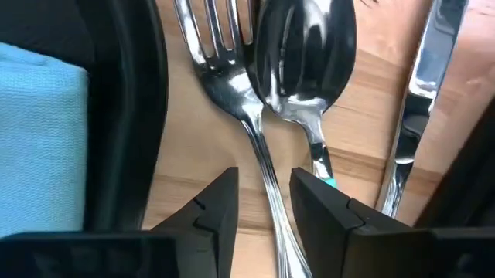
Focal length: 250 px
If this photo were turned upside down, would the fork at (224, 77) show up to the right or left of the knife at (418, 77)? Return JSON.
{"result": "right"}
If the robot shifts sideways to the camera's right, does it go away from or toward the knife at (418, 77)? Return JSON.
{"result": "toward"}
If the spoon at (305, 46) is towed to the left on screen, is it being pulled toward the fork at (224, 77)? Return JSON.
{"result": "yes"}
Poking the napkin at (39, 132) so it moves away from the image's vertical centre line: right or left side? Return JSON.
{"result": "right"}
